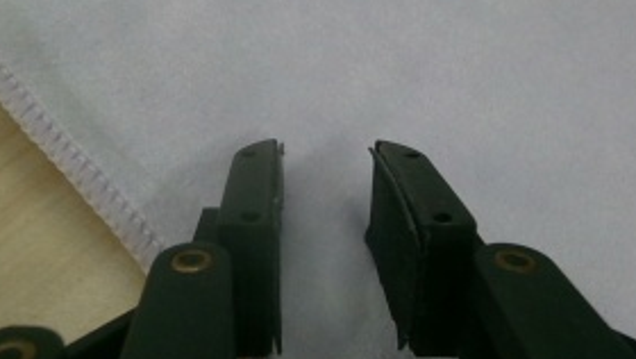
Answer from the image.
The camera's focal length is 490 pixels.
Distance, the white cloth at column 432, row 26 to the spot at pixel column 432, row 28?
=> 0.1 centimeters
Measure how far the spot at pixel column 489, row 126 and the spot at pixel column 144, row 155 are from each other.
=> 10.0 centimeters
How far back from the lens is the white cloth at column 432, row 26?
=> 16.3 centimeters
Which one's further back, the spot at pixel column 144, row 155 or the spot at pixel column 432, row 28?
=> the spot at pixel column 432, row 28
